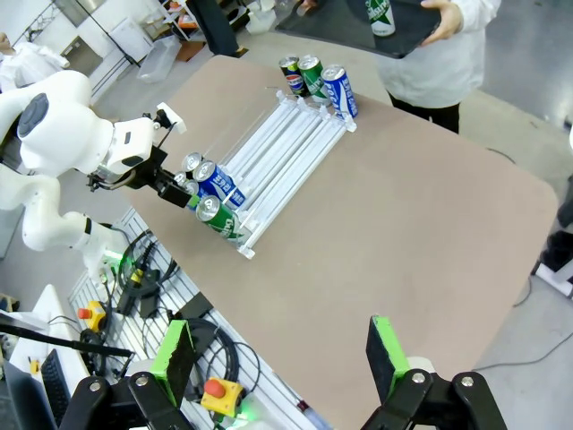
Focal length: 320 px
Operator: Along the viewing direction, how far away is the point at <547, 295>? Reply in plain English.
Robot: About 1111 millimeters from the camera.
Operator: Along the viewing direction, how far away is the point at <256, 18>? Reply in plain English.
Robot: About 2609 millimeters from the camera.
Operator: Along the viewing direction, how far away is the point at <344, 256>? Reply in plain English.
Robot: About 597 millimeters from the camera.
